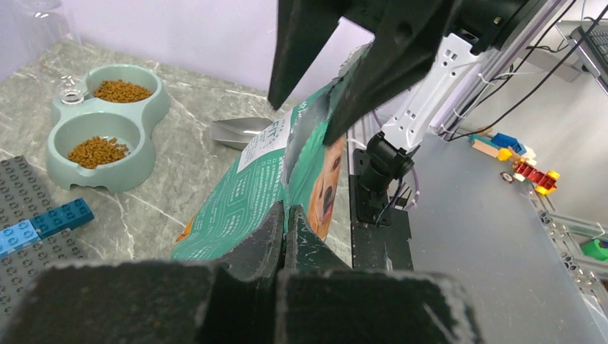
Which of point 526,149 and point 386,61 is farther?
point 526,149

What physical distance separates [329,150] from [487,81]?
2.407 ft

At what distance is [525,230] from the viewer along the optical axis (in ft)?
2.348

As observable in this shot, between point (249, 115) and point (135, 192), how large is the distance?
0.988 ft

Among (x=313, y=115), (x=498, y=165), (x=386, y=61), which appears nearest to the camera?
(x=386, y=61)

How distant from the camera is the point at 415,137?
0.505 meters

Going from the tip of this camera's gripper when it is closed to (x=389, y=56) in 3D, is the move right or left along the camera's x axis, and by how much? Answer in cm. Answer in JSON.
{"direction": "right", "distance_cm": 4.6}

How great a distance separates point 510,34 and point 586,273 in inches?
24.54

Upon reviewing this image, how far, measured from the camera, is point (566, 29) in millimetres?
681

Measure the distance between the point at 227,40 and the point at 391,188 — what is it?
516 mm

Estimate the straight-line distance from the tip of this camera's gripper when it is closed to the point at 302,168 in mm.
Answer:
21

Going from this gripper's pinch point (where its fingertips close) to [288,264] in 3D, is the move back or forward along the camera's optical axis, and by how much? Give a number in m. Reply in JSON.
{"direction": "back", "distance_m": 0.069}

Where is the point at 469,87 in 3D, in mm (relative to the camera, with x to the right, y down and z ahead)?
(431, -225, 795)

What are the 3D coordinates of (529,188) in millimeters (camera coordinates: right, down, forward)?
(614, 38, 831)

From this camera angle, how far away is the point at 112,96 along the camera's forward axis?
1.952 ft

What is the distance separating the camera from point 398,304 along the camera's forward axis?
32 mm

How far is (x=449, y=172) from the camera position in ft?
2.544

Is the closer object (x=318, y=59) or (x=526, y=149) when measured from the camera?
(x=318, y=59)

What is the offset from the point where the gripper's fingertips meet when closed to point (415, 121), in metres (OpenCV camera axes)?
(0.184, -0.101, 0.341)

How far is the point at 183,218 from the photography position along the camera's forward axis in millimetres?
505

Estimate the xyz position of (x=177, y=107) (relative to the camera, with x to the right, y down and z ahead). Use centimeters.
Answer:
(-27.2, -14.3, 66.7)

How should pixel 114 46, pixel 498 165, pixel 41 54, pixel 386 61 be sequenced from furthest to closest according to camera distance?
pixel 498 165, pixel 114 46, pixel 41 54, pixel 386 61

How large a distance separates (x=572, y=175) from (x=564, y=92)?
1.153 ft

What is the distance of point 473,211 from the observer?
2.321 ft

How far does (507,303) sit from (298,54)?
0.624m

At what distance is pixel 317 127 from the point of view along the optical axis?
0.544ft

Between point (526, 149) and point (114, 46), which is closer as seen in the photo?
point (114, 46)
